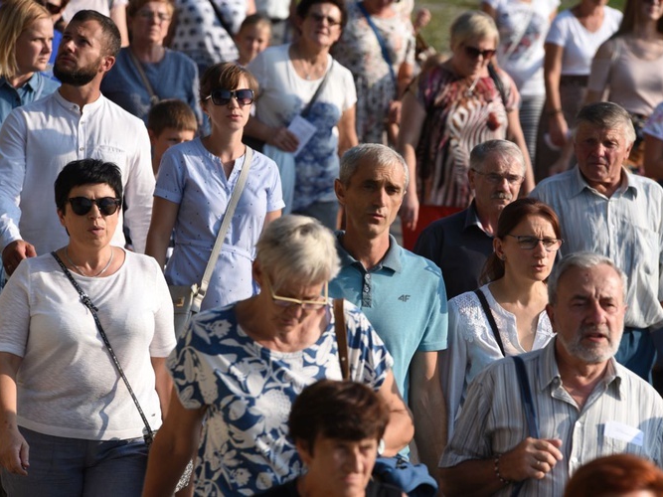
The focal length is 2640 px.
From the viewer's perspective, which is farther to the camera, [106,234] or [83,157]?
[83,157]

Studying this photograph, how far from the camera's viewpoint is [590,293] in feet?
31.2

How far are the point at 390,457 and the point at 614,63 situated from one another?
11593 millimetres

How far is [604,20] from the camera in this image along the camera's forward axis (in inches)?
897

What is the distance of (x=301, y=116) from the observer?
17.6 metres

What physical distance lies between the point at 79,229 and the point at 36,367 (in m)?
0.60

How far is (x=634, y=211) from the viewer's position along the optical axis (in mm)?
13249

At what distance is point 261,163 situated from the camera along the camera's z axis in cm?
1306

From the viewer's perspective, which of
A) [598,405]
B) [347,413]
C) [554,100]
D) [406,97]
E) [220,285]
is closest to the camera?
[347,413]

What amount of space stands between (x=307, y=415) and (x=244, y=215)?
524 centimetres

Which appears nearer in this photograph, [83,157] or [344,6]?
[83,157]

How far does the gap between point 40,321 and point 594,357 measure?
7.14 feet

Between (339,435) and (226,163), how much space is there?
5514 mm

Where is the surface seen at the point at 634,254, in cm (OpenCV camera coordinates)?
(152, 3, 1319)

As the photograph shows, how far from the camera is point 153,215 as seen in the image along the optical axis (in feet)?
41.6

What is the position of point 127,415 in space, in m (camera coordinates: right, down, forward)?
(-0.79, 0.65, 10.25)

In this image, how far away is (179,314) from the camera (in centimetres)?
1222

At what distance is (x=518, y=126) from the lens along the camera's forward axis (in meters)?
17.6

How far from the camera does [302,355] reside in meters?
8.35

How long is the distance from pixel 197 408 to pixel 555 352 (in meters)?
1.62

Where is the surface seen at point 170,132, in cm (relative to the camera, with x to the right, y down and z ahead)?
(-95, -68, 1555)

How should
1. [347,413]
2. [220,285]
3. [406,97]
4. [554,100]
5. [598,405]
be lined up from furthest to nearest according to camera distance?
[554,100] → [406,97] → [220,285] → [598,405] → [347,413]

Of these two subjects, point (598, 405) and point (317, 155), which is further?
point (317, 155)
